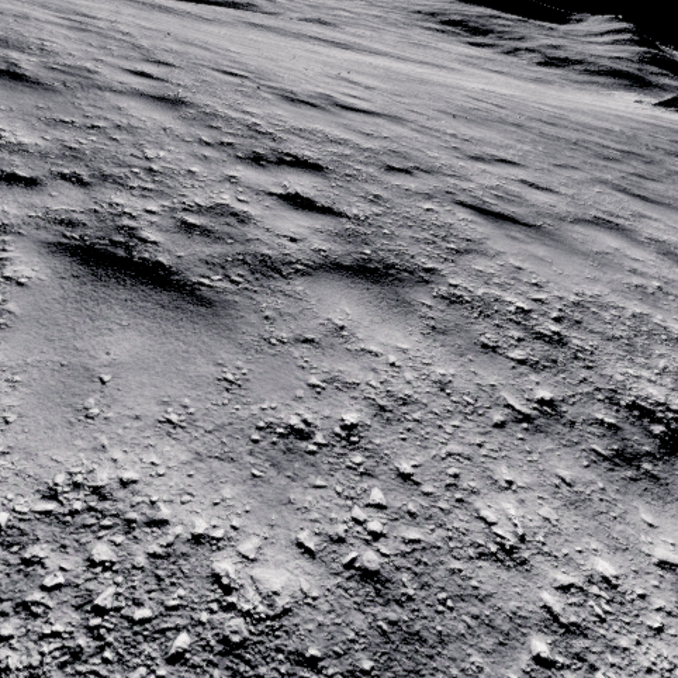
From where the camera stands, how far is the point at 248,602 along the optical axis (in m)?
1.49

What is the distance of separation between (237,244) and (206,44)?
30.1 ft

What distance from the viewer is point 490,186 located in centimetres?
608

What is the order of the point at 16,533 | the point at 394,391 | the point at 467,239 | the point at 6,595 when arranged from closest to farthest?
the point at 6,595 → the point at 16,533 → the point at 394,391 → the point at 467,239

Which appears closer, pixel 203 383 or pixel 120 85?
pixel 203 383

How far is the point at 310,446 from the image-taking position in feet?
6.74

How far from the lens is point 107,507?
159cm

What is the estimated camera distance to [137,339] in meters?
2.25

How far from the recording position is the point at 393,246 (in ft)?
12.8

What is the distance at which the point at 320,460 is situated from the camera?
2.01 metres

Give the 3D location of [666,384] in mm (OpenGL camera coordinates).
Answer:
(2248, -314, -3320)

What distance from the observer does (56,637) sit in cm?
127

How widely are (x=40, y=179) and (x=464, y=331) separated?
3.32 metres

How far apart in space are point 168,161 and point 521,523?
4003 millimetres

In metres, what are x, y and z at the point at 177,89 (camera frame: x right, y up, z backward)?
(-2.26, 3.48, -6.06)

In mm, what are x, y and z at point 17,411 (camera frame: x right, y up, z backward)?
(-1329, -298, -1759)

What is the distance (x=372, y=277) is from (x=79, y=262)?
1.98 metres

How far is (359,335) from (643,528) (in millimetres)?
1684

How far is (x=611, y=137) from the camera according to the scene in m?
12.7

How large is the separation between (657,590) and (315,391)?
5.48ft

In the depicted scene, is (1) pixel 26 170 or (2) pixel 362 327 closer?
(2) pixel 362 327

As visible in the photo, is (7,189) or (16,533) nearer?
(16,533)

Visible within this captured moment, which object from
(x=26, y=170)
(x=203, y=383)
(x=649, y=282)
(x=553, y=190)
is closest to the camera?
(x=203, y=383)
